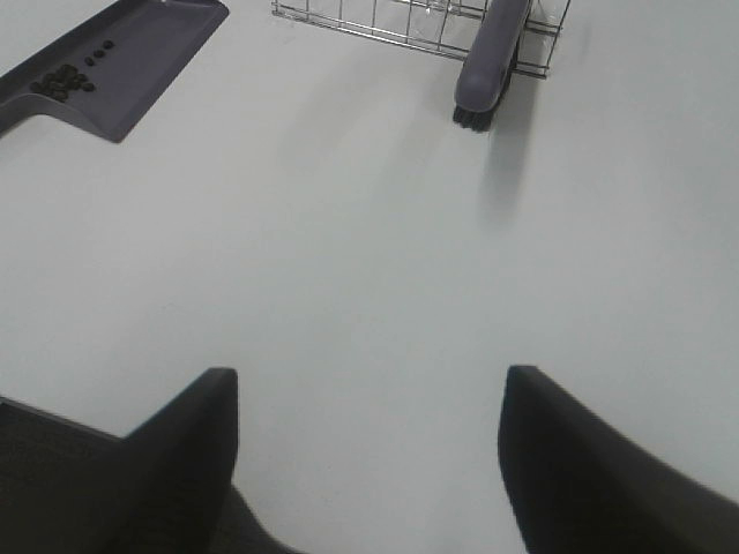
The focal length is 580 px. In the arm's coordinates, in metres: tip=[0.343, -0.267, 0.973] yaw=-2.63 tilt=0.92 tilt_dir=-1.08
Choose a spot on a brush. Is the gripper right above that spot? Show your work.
Brush: at (491, 64)
Spot straight below the gripper: (346, 541)
Error right in the picture ~ 0.096 m
Error up in the picture ~ 0.293 m
Picture right, in the arm's axes = (cos(yaw), sin(yaw)) = (cos(-2.63), sin(-2.63)) = (-0.872, -0.490)
Picture up, in the arm's axes = (-sin(yaw), cos(yaw)) = (0.490, -0.872)
Move = error right * picture right + error up * picture up = 0.096 * (-0.872, -0.490) + 0.293 * (0.490, -0.872) = (0.060, -0.303) m
Target = tip + move = (0.343, -0.267) + (0.060, -0.303) = (0.403, -0.570) m
Distance to move = sqrt(0.060**2 + (-0.303)**2) = 0.309 m
Lined up (within 0.02 m)? 0.309 >= 0.02, so no
